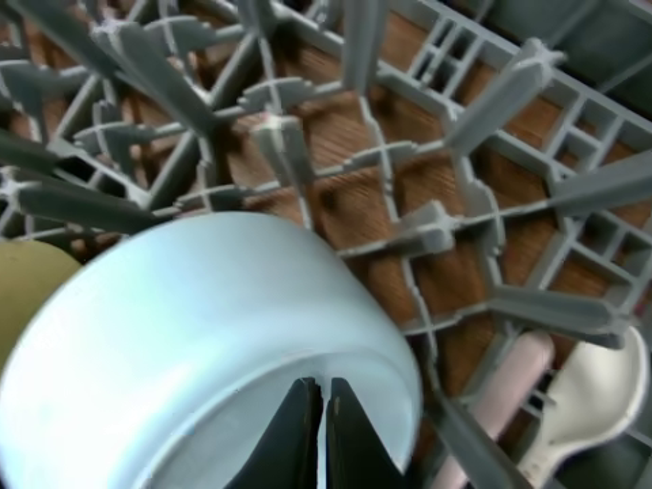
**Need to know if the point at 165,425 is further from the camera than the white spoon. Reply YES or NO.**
NO

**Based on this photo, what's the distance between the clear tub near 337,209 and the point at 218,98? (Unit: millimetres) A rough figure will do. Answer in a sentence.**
I can't answer that: there isn't a clear tub in the photo.

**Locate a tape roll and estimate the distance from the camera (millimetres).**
I can't spot any tape roll.

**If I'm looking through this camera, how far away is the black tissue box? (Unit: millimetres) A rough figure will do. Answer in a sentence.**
There isn't a black tissue box in this view.

